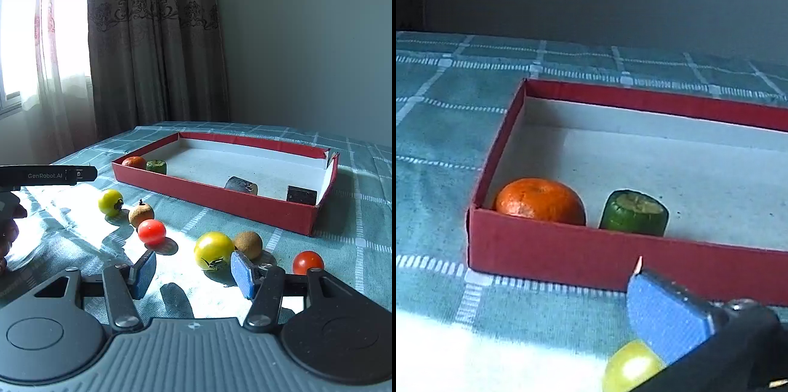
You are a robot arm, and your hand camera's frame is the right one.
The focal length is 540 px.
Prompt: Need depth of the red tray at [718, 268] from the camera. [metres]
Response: Its depth is about 0.235 m.

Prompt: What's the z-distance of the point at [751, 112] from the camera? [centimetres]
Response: About 40.0 cm from the camera.

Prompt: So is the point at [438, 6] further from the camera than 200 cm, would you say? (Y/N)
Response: N

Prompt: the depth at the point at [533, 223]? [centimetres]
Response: I'd say 22.7 cm.

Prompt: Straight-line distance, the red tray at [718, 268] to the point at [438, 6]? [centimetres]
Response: My estimate is 121.7 cm.

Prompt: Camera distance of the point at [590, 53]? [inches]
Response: The camera is 24.1 in from the point at [590, 53].

